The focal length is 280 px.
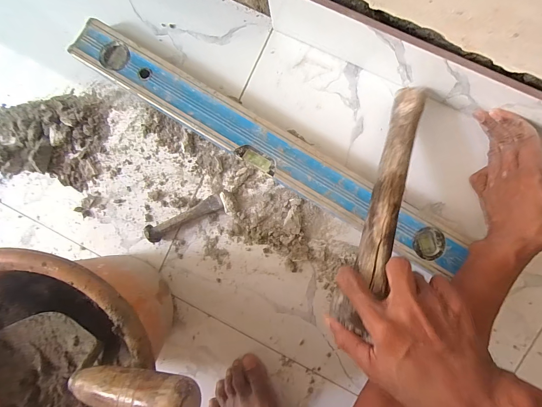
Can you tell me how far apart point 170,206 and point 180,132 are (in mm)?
107

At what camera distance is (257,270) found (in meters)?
0.406

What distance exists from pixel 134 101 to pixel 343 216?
33.4cm

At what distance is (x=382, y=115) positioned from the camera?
377 mm

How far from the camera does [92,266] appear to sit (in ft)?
1.043

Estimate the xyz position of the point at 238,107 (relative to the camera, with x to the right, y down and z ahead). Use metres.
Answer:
(-0.043, -0.126, 0.371)

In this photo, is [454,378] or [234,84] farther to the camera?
[234,84]

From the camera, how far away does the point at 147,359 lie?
252mm

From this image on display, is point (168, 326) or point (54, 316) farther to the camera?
point (168, 326)

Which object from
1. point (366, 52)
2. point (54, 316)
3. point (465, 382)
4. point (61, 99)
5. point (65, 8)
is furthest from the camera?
point (65, 8)

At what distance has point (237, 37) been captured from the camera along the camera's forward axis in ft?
1.289

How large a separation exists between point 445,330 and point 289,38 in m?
0.378

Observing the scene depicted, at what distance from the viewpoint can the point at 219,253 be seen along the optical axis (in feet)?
1.355

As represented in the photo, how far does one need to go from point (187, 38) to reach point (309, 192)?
0.275m

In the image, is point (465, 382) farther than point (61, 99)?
No

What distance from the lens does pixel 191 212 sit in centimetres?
39.4

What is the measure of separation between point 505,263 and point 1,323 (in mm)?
556

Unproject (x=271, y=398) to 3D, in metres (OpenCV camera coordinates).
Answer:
(0.000, 0.274, 0.398)

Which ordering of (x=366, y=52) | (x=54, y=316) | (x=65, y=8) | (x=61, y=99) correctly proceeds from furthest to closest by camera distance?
(x=65, y=8) → (x=61, y=99) → (x=366, y=52) → (x=54, y=316)

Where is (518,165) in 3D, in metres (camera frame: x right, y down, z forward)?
(0.278, -0.042, 0.318)

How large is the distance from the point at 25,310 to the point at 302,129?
0.408 m

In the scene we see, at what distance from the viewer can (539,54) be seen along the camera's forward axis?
233 mm

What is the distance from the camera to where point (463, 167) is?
37.1 centimetres
